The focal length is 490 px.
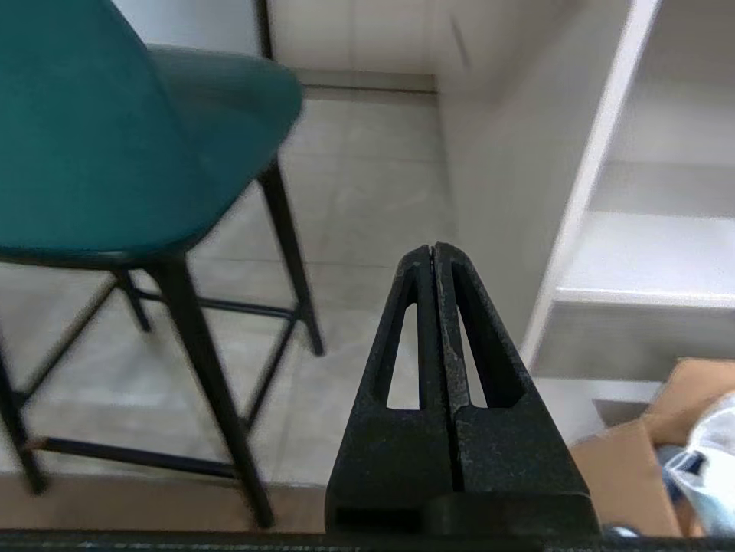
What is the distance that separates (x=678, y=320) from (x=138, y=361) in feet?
3.658

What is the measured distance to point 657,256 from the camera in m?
0.587

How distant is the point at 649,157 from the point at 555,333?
365mm

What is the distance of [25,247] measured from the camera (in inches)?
17.79

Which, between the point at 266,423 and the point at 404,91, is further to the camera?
the point at 404,91

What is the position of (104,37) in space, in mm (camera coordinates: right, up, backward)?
(-172, 156, -330)

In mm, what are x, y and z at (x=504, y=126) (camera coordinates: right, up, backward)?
(216, 235, -766)

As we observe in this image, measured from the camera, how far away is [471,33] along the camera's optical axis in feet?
3.714

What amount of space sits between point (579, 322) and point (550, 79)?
1.912 ft

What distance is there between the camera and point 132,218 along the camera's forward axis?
0.431 m

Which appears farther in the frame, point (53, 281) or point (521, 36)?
point (53, 281)

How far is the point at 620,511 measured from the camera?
0.619 metres

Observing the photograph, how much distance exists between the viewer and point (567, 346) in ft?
3.042

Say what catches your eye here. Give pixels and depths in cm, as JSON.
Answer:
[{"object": "open white shelves", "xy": [713, 252], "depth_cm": 59.6}, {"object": "cardboard box", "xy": [622, 468], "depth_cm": 65.2}]

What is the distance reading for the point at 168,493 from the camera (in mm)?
834

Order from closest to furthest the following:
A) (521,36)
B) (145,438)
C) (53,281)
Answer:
(521,36), (145,438), (53,281)

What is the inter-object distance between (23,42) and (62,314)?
99.1cm

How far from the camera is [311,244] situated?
135.1cm
